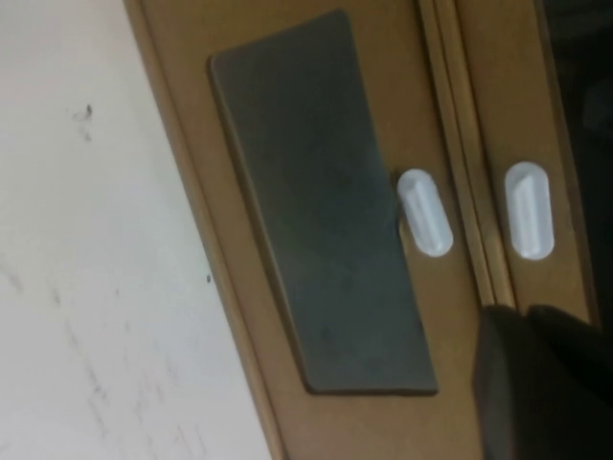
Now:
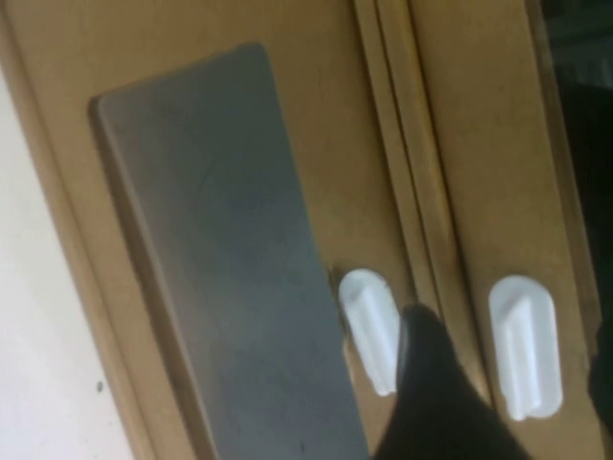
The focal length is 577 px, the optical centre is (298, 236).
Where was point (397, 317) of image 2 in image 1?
[439, 200]
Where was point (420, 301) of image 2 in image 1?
[457, 187]
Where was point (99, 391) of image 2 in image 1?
[208, 281]
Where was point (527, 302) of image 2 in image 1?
[530, 177]
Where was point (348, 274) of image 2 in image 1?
[404, 173]
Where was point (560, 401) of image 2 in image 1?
[553, 245]
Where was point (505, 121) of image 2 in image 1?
[513, 57]
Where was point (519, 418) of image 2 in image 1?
[523, 259]
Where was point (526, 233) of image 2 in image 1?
[527, 131]
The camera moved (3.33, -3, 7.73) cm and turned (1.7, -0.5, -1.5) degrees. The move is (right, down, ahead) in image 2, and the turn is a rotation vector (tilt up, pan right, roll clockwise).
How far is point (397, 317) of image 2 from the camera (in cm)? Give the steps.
In image 1: (439, 200)
Lens distortion: small
Without the rotation = (439, 200) rotated by (-1.7, 0.5, 1.5) degrees = (445, 221)
Shift in y = 221 - 317 = -96 px
Pixels from centre = 221 - 236 = -15 px
Depth = (focal length × move down - pixels from centre × move ahead) / shift = (577 × (-3) - (-15) × 7.73) / (-96) = (-1731 - (-115.95)) / (-96) = -1615.05 / (-96) = 16.8 cm
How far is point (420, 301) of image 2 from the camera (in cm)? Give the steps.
In image 1: (457, 187)
Lens distortion: small
Without the rotation = (457, 187) rotated by (-1.7, 0.5, 1.5) degrees = (463, 208)
Shift in y = 208 - 301 = -93 px
Pixels from centre = 208 - 236 = -28 px
Depth = (focal length × move down - pixels from centre × move ahead) / shift = (577 × (-3) - (-28) × 7.73) / (-93) = (-1731 - (-216.44)) / (-93) = -1514.56 / (-93) = 16.3 cm
